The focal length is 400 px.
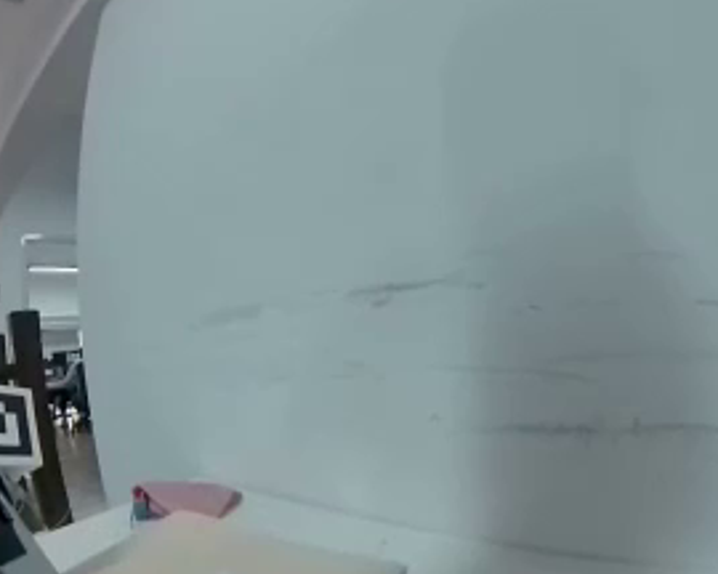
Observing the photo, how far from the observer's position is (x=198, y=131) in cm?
72.5

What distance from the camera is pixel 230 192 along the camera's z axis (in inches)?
25.74

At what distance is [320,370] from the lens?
1.707 ft

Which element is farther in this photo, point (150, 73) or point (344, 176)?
point (150, 73)

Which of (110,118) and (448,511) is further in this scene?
(110,118)

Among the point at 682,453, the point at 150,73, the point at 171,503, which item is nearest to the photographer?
the point at 682,453

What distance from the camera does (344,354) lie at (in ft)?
1.639

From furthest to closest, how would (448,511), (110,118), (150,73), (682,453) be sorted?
(110,118)
(150,73)
(448,511)
(682,453)

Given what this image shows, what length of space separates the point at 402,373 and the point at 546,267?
0.195 meters

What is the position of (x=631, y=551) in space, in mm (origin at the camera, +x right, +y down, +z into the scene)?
(271, 246, 283)

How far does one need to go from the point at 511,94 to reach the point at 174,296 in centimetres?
63.2

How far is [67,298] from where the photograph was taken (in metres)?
4.513

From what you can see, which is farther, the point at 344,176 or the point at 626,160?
the point at 344,176

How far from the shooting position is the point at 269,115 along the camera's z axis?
61.6 cm

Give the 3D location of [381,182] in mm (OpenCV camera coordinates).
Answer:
(26, -126, 493)

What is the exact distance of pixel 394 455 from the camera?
445mm

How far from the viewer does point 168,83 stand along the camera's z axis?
810 mm

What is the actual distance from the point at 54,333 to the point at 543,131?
5.960m

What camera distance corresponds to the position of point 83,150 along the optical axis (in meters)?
1.082

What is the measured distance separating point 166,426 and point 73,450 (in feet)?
14.721

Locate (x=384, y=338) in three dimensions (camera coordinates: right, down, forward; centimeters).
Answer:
(2.9, 6.0, 47.0)

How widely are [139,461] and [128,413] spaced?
11.5 cm

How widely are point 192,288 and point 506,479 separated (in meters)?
0.591
